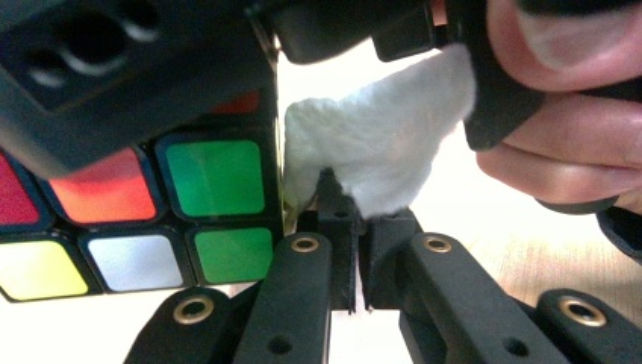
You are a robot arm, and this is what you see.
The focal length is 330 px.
<question>Camera-wise, the spot at pixel <582, 313> or the spot at pixel <39, 316>, which is closer?</question>
<answer>Pretty sure it's the spot at pixel <582, 313>.</answer>
<question>Camera-wise, the spot at pixel <391, 318> or the spot at pixel <482, 223>, which is closer?</question>
<answer>Pretty sure it's the spot at pixel <391, 318>.</answer>
<question>Camera-wise, the spot at pixel <477, 231> or the spot at pixel <106, 312>, which is closer?</question>
<answer>Pretty sure it's the spot at pixel <106, 312>.</answer>
<question>Estimate the distance from the camera to the spot at pixel <484, 180>.</question>
<answer>About 9.2 inches from the camera.</answer>
<question>Not the pixel distance, the real one: how far is the spot at pixel <39, 316> from the spot at pixel <106, 312>?</question>
<answer>Around 1.1 inches.</answer>
